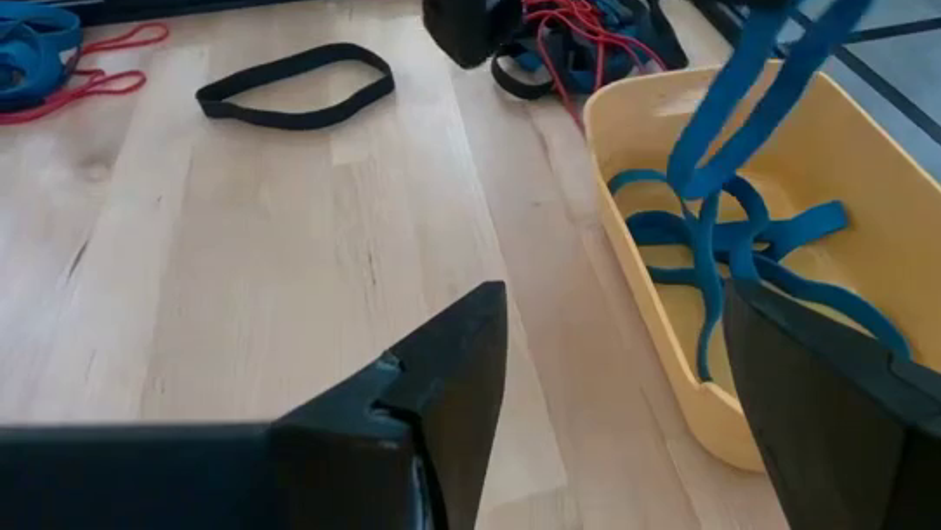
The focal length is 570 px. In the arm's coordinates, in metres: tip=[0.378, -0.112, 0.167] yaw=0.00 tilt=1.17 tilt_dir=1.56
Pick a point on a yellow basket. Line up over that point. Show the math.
Yellow basket: pixel (915, 258)
Where the gripper would land: below the image
Offset right in the image ≈ 0.166 m
Offset up in the image ≈ 0.115 m
Image right, in the arm's axes = (cos(yaw), sin(yaw)) = (cos(0.00), sin(0.00)) = (1.000, 0.000)
Image up, in the arm's axes = (-sin(yaw), cos(yaw)) = (0.000, 1.000)
Move = offset right × image right + offset up × image up = 0.166 × (1.000, 0.000) + 0.115 × (0.000, 1.000) = (0.166, 0.115) m
New position = tip + move = (0.378, -0.112) + (0.166, 0.115) = (0.544, 0.003) m
Distance to move = √(0.166² + 0.115²) = 0.202 m
Lined up to begin with (within 0.02 m)? 0.202 ≥ 0.02, so no
